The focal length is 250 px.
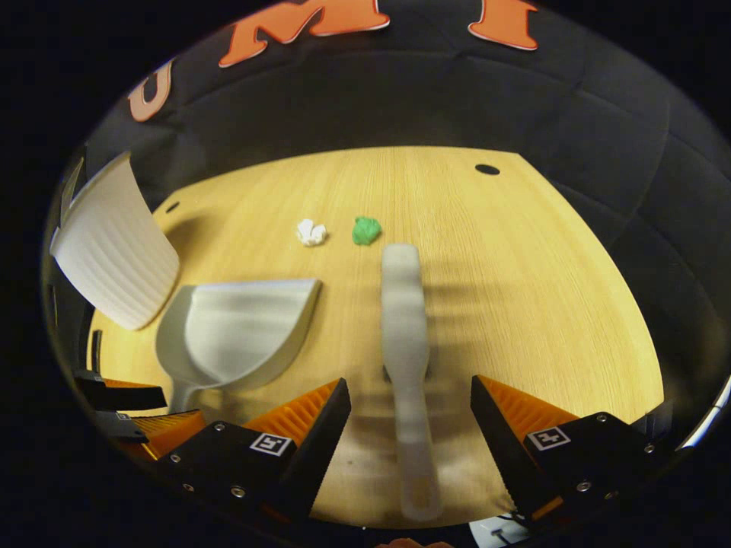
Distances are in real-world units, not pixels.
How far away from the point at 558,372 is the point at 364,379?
0.608 ft

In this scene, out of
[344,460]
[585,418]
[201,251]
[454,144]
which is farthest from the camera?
[454,144]

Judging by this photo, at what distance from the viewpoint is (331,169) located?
48.5 cm

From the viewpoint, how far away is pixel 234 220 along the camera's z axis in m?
0.40

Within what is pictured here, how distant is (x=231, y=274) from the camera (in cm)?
30.6

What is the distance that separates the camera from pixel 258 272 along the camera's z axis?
301mm

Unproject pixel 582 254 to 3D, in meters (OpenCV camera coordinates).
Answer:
(0.308, -0.043, 0.262)

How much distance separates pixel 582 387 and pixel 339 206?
41.4 centimetres

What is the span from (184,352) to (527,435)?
32.0cm

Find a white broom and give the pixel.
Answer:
(404, 335)

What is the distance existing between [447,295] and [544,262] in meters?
0.15

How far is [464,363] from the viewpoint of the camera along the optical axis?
19.3 cm

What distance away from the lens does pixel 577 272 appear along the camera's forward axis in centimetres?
24.3

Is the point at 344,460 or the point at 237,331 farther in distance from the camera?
the point at 237,331

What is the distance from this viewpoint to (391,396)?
7.13 inches

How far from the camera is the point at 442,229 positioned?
0.32 m

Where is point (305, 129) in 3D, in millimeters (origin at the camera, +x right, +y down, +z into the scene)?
(-165, -427, 540)

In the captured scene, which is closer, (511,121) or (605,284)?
(605,284)
